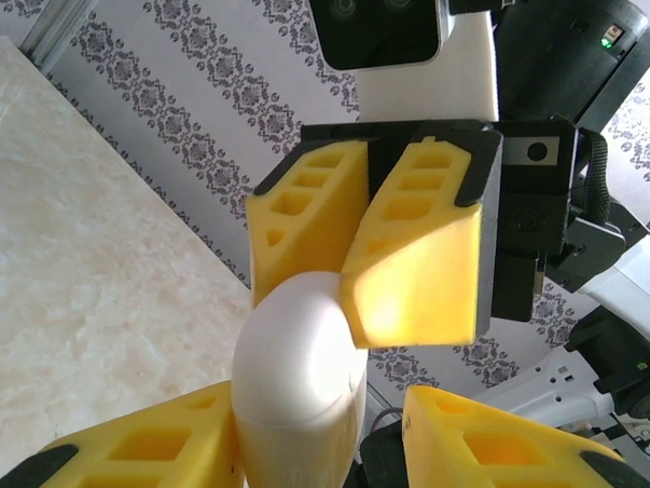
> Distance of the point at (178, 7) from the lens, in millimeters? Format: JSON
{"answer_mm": 665}
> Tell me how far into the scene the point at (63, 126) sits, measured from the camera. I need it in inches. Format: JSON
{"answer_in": 23.7}
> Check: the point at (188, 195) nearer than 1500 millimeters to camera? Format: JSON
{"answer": true}
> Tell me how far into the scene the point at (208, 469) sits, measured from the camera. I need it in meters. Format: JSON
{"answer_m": 0.062}
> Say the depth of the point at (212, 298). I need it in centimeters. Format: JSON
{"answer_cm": 61.1}
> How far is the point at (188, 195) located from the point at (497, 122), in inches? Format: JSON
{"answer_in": 26.8}
